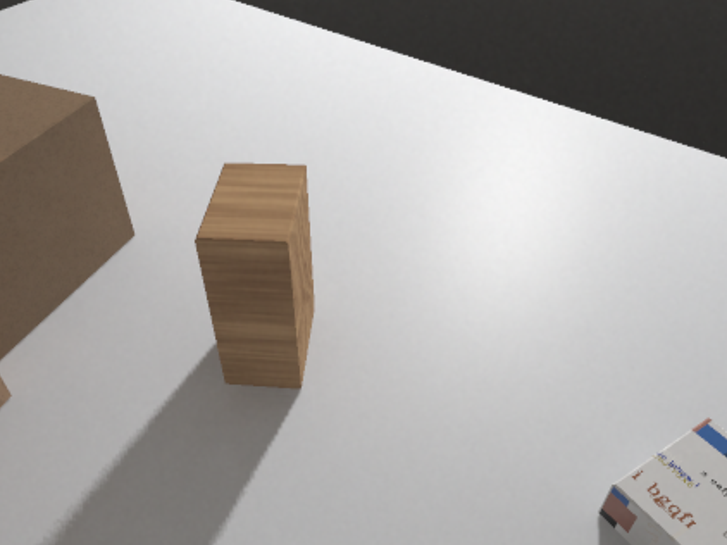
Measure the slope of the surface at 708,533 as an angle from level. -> About 0 degrees
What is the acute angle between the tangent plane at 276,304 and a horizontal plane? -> About 90 degrees
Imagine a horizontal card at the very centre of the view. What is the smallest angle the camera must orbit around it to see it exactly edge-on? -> About 42 degrees
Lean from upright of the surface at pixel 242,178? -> About 90 degrees
